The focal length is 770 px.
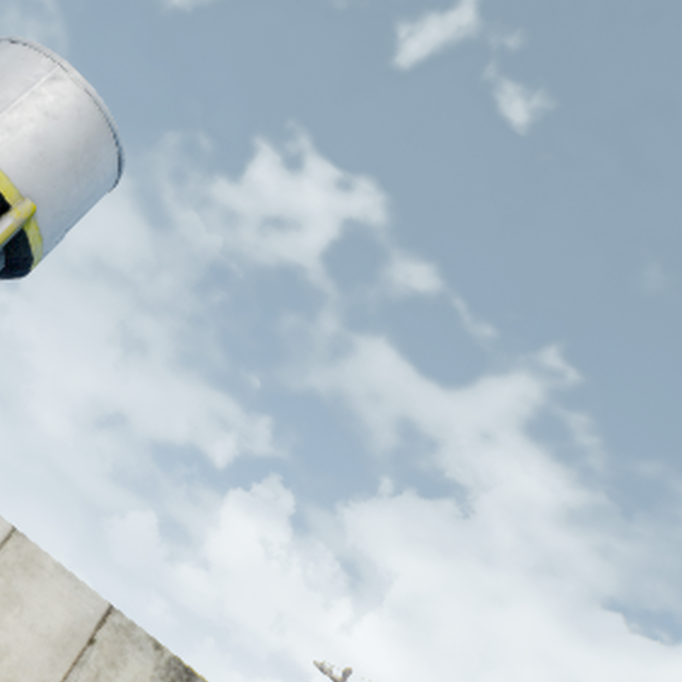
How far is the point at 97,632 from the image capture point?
23.5 ft

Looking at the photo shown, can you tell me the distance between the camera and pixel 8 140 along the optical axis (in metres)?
14.0

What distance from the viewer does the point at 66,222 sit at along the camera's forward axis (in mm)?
15716

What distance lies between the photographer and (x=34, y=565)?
7010 mm

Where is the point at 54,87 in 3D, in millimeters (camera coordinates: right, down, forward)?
(-5897, -5204, 14900)

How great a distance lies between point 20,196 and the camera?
46.5ft

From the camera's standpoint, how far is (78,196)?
51.3ft

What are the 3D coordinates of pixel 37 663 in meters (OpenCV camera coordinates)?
(-2.80, 2.96, 6.79)

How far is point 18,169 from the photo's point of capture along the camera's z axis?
14.1 metres

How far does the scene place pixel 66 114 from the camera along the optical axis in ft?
49.1

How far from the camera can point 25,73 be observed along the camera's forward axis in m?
14.7

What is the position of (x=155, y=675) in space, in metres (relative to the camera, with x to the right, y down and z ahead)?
(-1.83, 3.24, 7.37)
